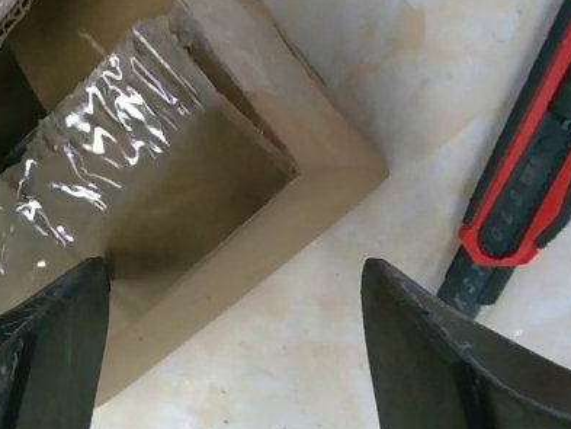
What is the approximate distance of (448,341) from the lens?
3.90 inches

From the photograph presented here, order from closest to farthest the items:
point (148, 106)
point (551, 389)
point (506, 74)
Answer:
1. point (551, 389)
2. point (148, 106)
3. point (506, 74)

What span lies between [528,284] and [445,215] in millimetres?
39

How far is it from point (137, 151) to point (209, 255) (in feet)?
0.10

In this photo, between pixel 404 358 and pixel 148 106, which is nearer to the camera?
pixel 404 358

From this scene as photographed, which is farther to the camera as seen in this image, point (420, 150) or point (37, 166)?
point (420, 150)

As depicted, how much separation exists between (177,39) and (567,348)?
0.606 feet

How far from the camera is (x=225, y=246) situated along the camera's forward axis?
14.9 centimetres

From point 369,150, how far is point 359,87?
0.103 feet

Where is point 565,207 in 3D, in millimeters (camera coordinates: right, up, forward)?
(96, 3, 219)

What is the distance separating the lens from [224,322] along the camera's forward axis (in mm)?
281

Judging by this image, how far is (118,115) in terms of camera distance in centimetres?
13.9

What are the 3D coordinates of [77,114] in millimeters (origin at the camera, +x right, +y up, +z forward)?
(-47, 23, 140)

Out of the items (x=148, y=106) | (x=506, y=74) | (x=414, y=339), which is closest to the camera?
(x=414, y=339)

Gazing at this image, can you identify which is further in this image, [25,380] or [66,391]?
[66,391]

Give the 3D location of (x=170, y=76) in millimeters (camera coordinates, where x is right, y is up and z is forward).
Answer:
(-25, 30, 135)

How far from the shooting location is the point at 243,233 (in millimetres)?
149

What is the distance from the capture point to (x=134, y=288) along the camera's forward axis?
153 millimetres

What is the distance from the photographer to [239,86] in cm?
13.5

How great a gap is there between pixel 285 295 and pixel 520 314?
93 millimetres

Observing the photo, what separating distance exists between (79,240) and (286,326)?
13.9 centimetres

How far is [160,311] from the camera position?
0.16m

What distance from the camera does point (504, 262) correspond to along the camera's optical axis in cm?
22.7
